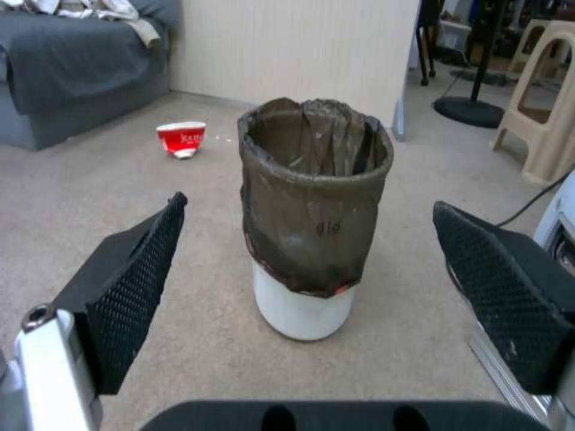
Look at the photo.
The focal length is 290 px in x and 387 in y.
the trash can at pixel (315, 216) vs the spot at (228, 152), which is further away
Tell me briefly.
The spot at (228, 152), by depth.
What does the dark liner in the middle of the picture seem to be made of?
Thin plastic
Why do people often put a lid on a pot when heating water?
A lid keeps the heat in, so the water boils faster.
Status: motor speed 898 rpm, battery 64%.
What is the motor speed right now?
The motor speed is 898 rpm.
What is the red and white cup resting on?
The floor
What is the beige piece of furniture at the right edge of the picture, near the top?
Stool
